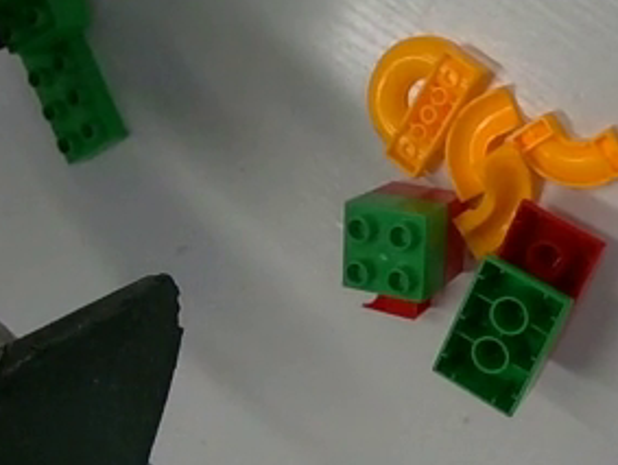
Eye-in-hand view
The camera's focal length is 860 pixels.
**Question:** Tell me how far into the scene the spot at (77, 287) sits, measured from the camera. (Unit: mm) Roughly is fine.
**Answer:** 437 mm

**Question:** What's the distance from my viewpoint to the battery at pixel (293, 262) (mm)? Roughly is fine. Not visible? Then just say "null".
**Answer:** null

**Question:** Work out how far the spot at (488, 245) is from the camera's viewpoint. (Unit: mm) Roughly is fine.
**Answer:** 306 mm

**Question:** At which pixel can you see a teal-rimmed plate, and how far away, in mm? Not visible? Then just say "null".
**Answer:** null

